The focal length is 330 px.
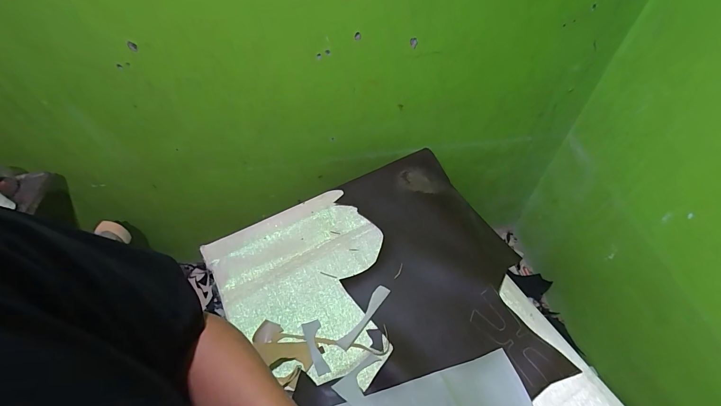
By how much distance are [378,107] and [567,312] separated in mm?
1060

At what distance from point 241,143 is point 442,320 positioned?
32.67 inches

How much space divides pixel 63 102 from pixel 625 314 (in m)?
1.769

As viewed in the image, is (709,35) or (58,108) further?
(58,108)

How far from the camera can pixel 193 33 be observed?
0.804 meters

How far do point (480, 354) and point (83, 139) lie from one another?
1.270m

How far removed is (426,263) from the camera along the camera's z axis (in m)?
0.770

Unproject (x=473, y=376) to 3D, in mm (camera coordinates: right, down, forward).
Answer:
(211, 326, 618)

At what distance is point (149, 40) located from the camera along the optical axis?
2.700 feet

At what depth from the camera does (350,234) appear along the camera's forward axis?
2.769 ft

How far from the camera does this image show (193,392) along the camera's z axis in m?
0.332

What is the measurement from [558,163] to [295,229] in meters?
0.976

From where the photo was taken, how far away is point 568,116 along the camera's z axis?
106.6cm

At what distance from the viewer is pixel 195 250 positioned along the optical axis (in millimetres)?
1382

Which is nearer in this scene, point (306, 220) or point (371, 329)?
point (371, 329)

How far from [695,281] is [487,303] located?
52.9cm

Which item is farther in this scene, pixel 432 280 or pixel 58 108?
pixel 58 108

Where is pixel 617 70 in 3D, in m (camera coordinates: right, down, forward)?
(0.713, -0.367, 0.911)

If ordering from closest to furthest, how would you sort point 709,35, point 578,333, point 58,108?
point 709,35, point 58,108, point 578,333

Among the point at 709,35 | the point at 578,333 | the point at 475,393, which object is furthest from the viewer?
the point at 578,333

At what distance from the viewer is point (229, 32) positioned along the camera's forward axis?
2.655 ft

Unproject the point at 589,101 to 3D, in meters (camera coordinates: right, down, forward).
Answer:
(0.704, -0.311, 1.011)

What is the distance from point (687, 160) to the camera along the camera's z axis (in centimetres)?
76.2
